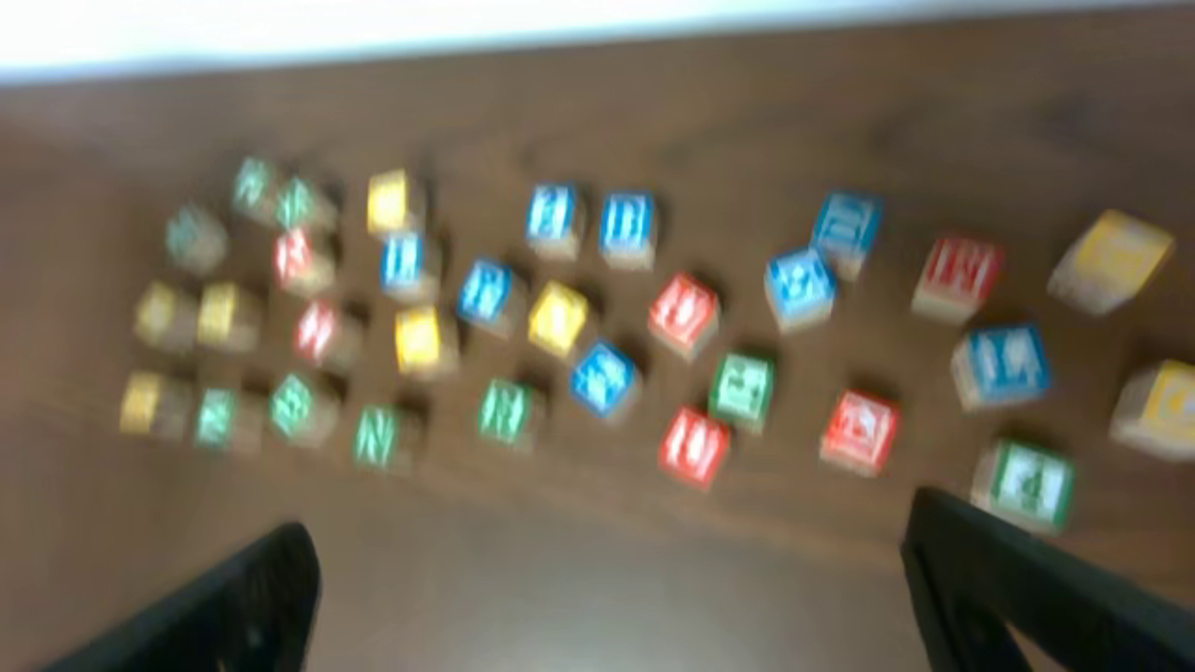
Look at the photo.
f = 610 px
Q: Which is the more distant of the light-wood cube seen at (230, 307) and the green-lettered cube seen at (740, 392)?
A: the light-wood cube
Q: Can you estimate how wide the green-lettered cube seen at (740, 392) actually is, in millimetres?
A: around 31 millimeters
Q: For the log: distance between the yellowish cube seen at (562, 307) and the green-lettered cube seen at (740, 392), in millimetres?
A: around 118 millimeters
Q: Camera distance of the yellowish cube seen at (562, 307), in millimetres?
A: around 375 millimeters
